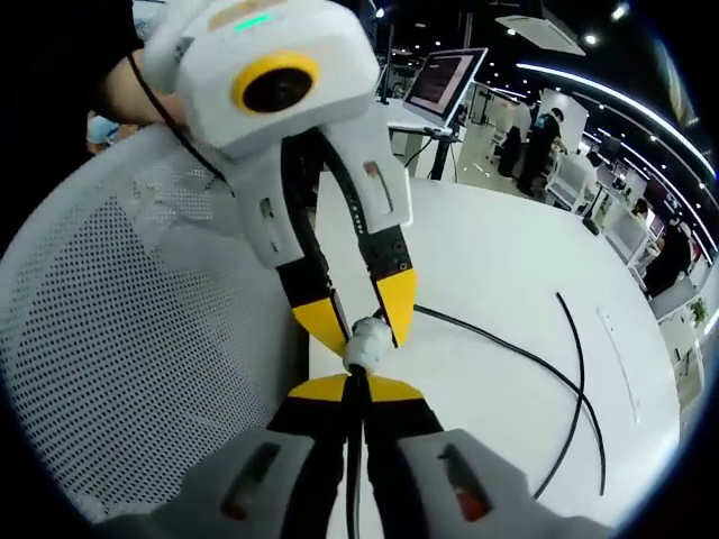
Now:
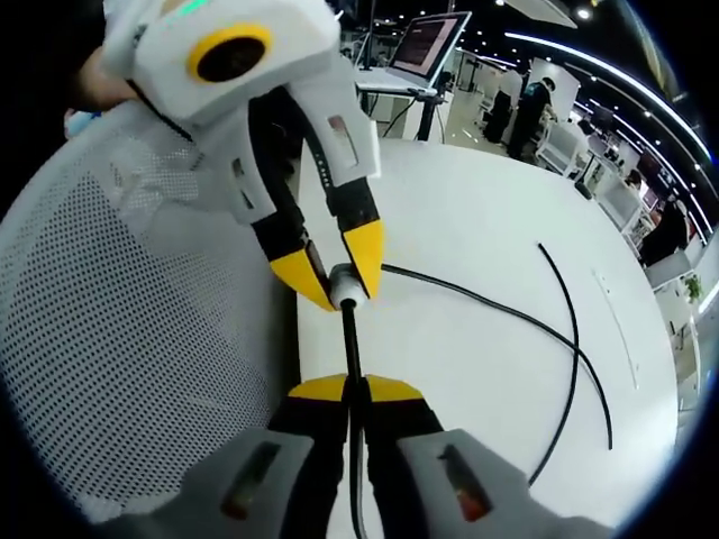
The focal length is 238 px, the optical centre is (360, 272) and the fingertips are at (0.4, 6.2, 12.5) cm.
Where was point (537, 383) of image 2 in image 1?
[542, 422]
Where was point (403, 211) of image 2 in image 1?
[421, 250]
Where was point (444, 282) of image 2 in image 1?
[459, 321]
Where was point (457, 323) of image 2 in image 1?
[470, 363]
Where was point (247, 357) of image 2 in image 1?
[254, 380]
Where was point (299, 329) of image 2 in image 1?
[310, 358]
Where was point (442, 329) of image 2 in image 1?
[455, 367]
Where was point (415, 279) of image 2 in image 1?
[431, 316]
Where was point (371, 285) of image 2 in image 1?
[399, 333]
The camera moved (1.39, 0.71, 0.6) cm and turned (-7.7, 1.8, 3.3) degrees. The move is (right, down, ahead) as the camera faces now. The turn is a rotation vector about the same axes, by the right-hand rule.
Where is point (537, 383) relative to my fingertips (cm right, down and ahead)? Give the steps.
Same point in image 1: (542, 422)
Lens distortion: too large to triangulate
Estimated depth ≈ 19.3 cm
Right of the camera ≈ 20.3 cm
Down from the camera ≈ 12.8 cm
From the fingertips = (right, down, depth) − fingertips = (20.3, 12.8, 19.3) − (0.4, 6.2, 12.5) = (19.9, 6.6, 6.8) cm
Would closing now pinch that exact spot? no
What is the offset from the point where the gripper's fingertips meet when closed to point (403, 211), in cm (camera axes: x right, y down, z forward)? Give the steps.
Same point in image 1: (421, 250)
Lens distortion: small
With the camera's turn undone = (421, 250) rotated by (7.7, -1.8, -3.3) degrees = (412, 214)
Parallax in x = 412 − 403 = 9 px, too small to triangulate
Estimated depth ≈ 33.8 cm
Right of the camera ≈ 6.4 cm
Down from the camera ≈ -8.9 cm
From the fingertips = (right, down, depth) − fingertips = (6.4, -8.9, 33.8) − (0.4, 6.2, 12.5) = (6.0, -15.1, 21.3) cm
Would closing now pinch that exact spot? no
